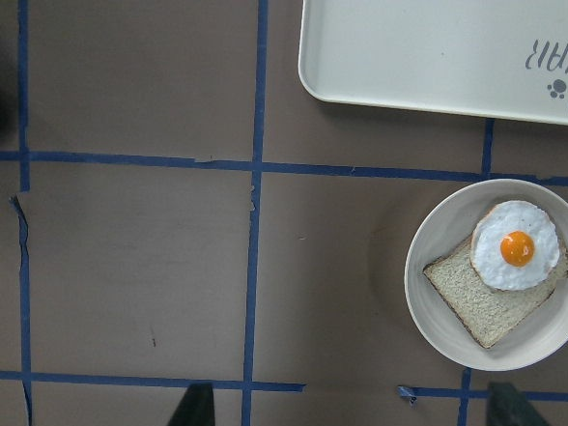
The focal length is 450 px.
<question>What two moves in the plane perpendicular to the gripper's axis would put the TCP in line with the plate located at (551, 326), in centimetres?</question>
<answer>Move 24.4 cm to the right and 7.5 cm down.</answer>
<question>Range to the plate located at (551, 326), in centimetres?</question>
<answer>Around 47.8 cm.</answer>
